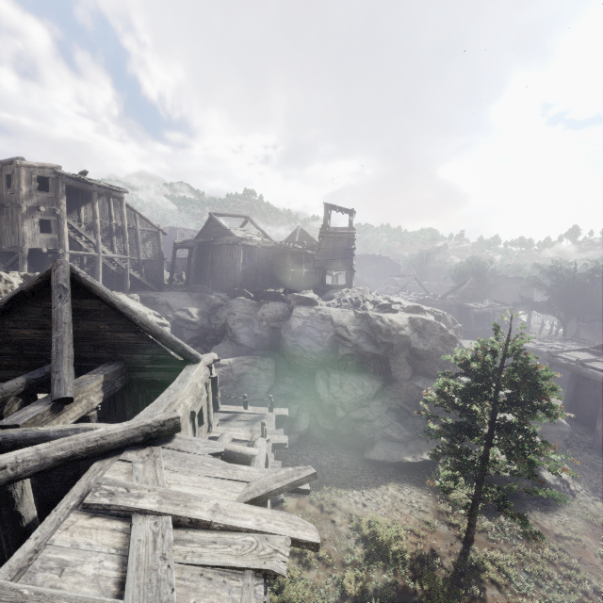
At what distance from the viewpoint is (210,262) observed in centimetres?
3347

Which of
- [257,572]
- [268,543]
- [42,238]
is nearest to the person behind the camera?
[257,572]

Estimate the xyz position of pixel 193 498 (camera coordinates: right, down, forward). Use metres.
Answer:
(-1.61, 2.94, 4.50)

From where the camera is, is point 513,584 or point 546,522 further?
point 546,522

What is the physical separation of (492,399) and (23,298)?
1541 centimetres

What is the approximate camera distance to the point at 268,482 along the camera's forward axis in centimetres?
507

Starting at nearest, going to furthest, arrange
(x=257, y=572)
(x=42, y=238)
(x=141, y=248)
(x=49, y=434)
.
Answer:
(x=257, y=572)
(x=49, y=434)
(x=42, y=238)
(x=141, y=248)

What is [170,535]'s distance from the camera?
3836 mm

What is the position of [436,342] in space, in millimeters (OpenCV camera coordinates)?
(8121, 2462, 18109)

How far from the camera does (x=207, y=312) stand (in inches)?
1089

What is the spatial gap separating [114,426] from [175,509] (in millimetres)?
2063

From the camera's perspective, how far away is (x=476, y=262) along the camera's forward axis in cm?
5344

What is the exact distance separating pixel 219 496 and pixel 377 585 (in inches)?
305

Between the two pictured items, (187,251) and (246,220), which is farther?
(187,251)

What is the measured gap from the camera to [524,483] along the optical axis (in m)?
13.2

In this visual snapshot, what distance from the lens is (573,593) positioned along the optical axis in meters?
9.38

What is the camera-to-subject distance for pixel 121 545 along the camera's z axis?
3699 millimetres

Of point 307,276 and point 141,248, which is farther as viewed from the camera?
point 307,276

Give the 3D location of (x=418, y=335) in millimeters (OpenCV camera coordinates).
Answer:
(7119, 2087, 18297)

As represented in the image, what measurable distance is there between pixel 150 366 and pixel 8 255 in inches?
800

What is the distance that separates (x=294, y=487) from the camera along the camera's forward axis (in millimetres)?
4984

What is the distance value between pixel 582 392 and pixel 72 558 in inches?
1120

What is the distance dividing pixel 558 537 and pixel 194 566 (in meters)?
14.6
